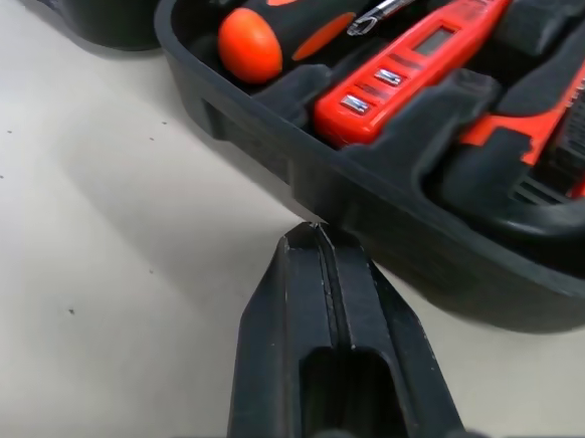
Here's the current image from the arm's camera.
Find the distance between the spot at pixel column 258, row 105 and the spot at pixel column 356, row 58. (Unit: inches) Roughly is fine.
=> 2
Looking at this photo, what's the depth of the spot at pixel column 258, row 105? (Unit: inches) Roughly is fine.
=> 3
Camera-to-spot at pixel column 356, row 58 range? (Unit: inches) Roughly is fine.
=> 5
At what distance from the camera does the spot at pixel column 454, row 83 appear? (Unit: inches) Roughly is fine.
=> 4
Calculate the distance from the spot at pixel column 454, row 83 to the spot at pixel column 222, row 289. (Unit: inches) Roughly is fine.
=> 3
Camera-to-spot at pixel column 493, row 357 range? (Unit: inches) Roughly is fine.
=> 4
Roughly how far is the spot at pixel column 493, row 357 from the spot at pixel column 109, row 255 in the actual scene? (Unit: inches) Roughly is fine.
=> 4
Give me the range from the camera to the spot at pixel column 222, row 289. (Unit: inches) Roughly is fine.
=> 4
